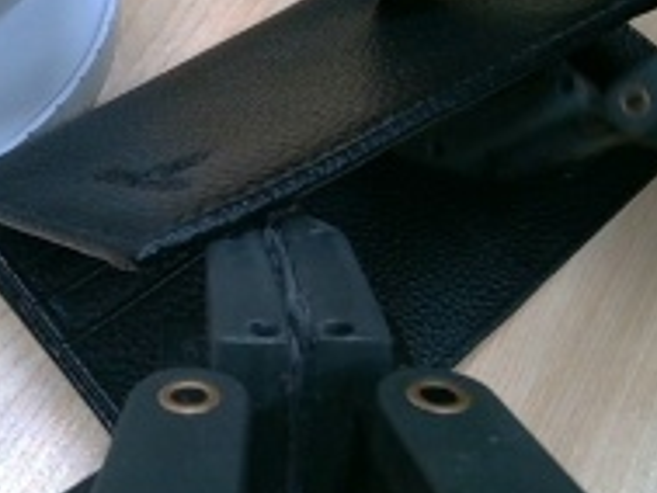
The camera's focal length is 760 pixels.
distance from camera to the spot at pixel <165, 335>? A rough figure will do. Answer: 15 centimetres.
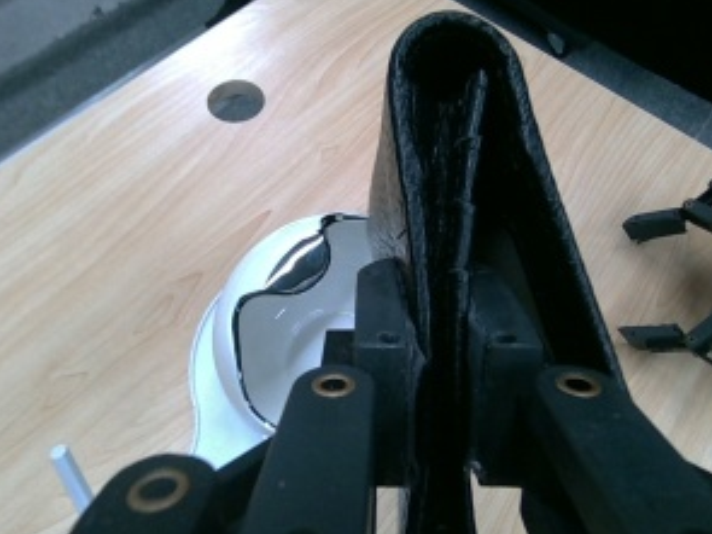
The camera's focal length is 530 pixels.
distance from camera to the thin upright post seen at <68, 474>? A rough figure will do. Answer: 22 centimetres.
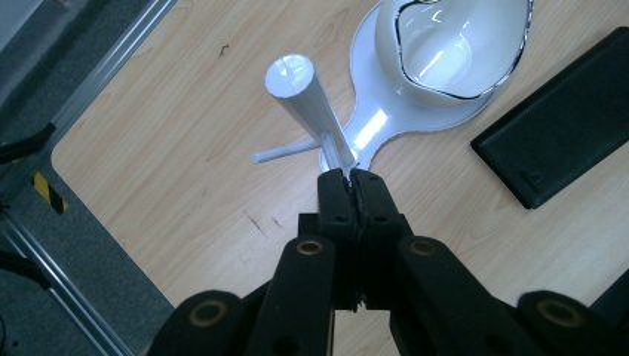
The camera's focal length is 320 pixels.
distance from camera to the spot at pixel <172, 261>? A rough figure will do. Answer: 40 centimetres.
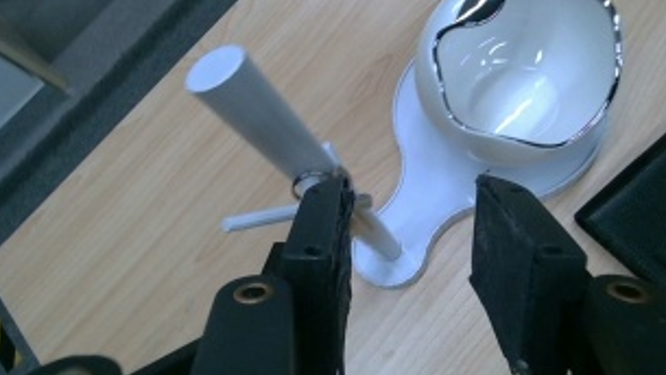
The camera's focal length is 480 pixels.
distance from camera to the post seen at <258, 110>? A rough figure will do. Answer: 15 centimetres.
